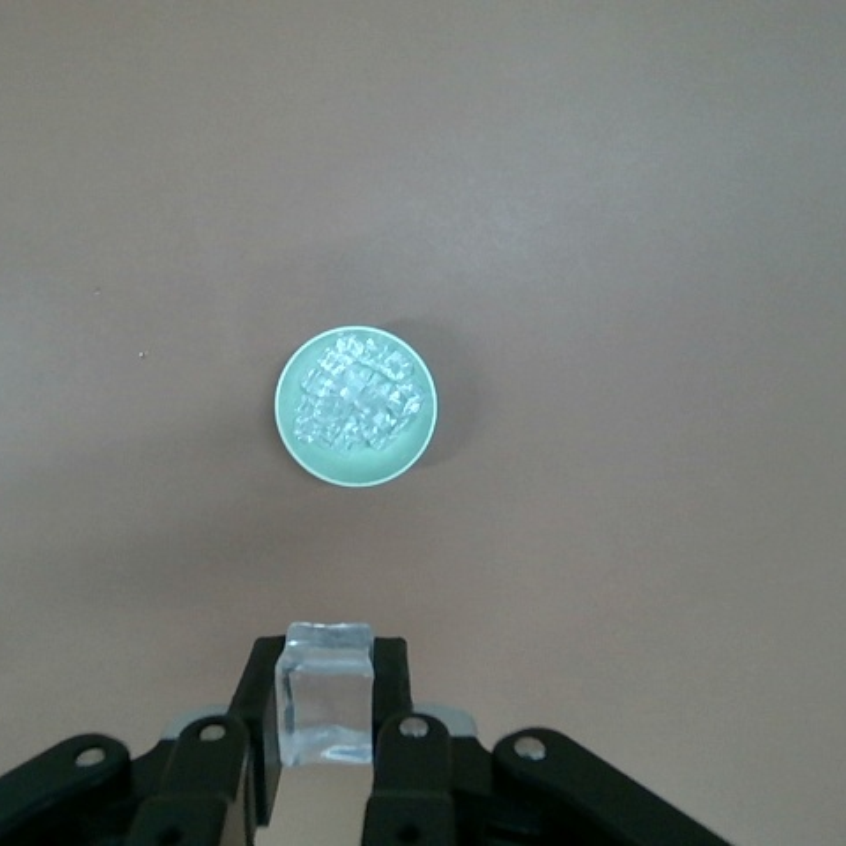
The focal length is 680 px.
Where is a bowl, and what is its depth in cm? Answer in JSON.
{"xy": [355, 406], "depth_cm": 58.5}
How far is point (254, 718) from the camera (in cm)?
12.4
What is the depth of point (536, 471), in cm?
61.8
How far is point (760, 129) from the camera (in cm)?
55.8
